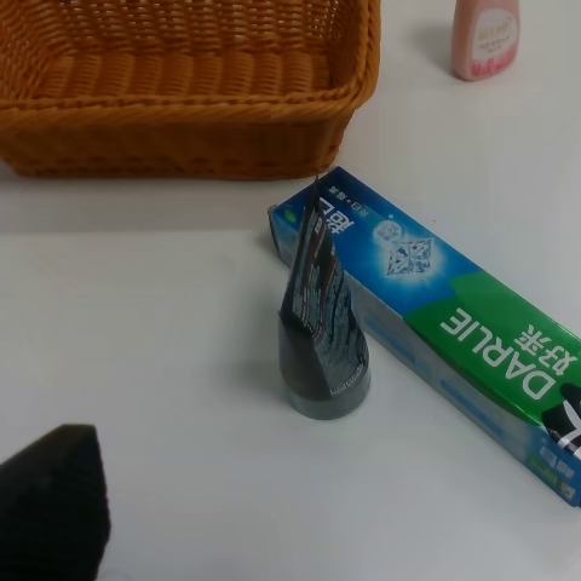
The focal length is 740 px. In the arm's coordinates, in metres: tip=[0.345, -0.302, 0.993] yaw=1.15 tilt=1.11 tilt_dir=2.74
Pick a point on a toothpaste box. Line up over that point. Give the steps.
Toothpaste box: pixel (484, 339)
Going straight down, the gripper lands: below the image
Error right in the image ≈ 0.047 m
Error up in the image ≈ 0.173 m
Image right, in the arm's axes = (cos(yaw), sin(yaw)) = (cos(1.15), sin(1.15)) = (0.408, 0.913)
Image up, in the arm's axes = (-sin(yaw), cos(yaw)) = (-0.913, 0.408)
Move = error right × image right + error up × image up = 0.047 × (0.408, 0.913) + 0.173 × (-0.913, 0.408) = (-0.139, 0.113) m
Goal = tip + move = (0.345, -0.302) + (-0.139, 0.113) = (0.206, -0.189) m
Distance to move = √((-0.139)² + 0.113²) = 0.179 m
Lined up to begin with (within 0.02 m)? 0.179 ≥ 0.02, so no
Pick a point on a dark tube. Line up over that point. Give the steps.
Dark tube: pixel (322, 346)
Going straight down, the gripper lands: below the image
Error right in the image ≈ -0.032 m
Error up in the image ≈ 0.143 m
Image right, in the arm's axes = (cos(yaw), sin(yaw)) = (cos(1.15), sin(1.15)) = (0.408, 0.913)
Image up, in the arm's axes = (-sin(yaw), cos(yaw)) = (-0.913, 0.408)
Move = error right × image right + error up × image up = -0.032 × (0.408, 0.913) + 0.143 × (-0.913, 0.408) = (-0.144, 0.029) m
Goal = tip + move = (0.345, -0.302) + (-0.144, 0.029) = (0.201, -0.273) m
Distance to move = √((-0.144)² + 0.029²) = 0.147 m
Lined up to begin with (within 0.02 m)? 0.147 ≥ 0.02, so no
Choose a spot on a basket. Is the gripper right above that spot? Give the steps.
Basket: pixel (182, 133)
Going straight down, the gripper lands: below the image
Error right in the image ≈ -0.126 m
Error up in the image ≈ 0.313 m
Image right, in the arm's axes = (cos(yaw), sin(yaw)) = (cos(1.15), sin(1.15)) = (0.408, 0.913)
Image up, in the arm's axes = (-sin(yaw), cos(yaw)) = (-0.913, 0.408)
Move = error right × image right + error up × image up = -0.126 × (0.408, 0.913) + 0.313 × (-0.913, 0.408) = (-0.337, 0.013) m
Goal = tip + move = (0.345, -0.302) + (-0.337, 0.013) = (0.008, -0.289) m
Distance to move = √((-0.337)² + 0.013²) = 0.337 m
Lined up (within 0.02 m)? 0.337 ≥ 0.02, so no
